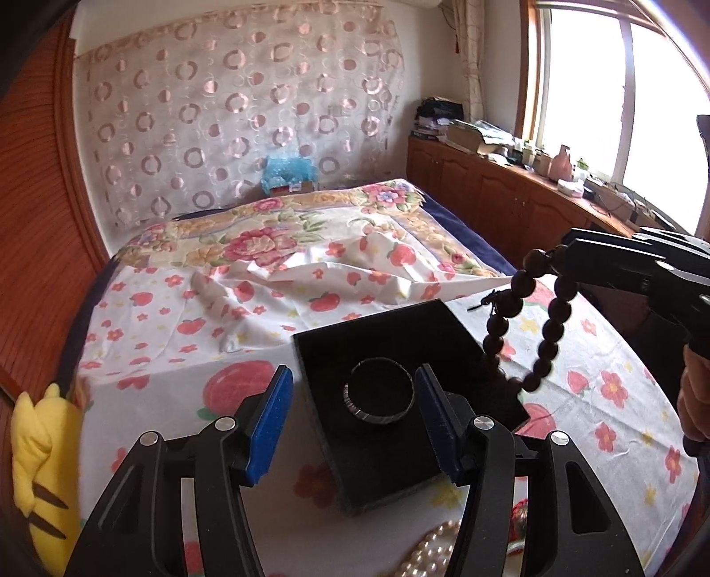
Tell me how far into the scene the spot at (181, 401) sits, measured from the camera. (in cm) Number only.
19.9

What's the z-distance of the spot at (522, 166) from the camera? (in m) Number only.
1.309

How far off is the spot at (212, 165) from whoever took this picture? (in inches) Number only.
58.2

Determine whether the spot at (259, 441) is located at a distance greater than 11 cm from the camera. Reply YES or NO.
NO

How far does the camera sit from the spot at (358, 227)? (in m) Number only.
1.023

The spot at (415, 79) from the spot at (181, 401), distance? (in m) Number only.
2.331

